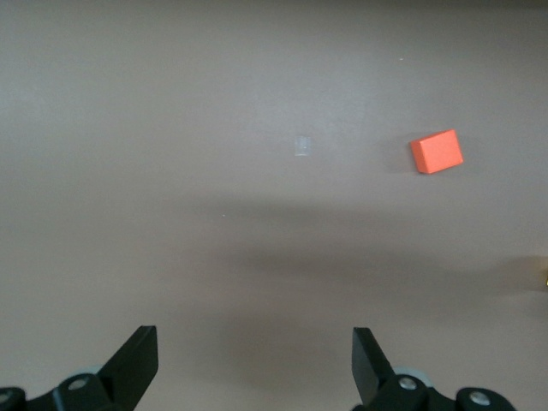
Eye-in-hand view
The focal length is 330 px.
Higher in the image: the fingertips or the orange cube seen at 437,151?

the orange cube seen at 437,151

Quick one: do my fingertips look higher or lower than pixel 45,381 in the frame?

higher

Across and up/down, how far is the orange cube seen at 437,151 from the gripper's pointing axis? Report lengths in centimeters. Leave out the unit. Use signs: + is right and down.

23.4, -11.6

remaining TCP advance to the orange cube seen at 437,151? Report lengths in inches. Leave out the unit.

12.2

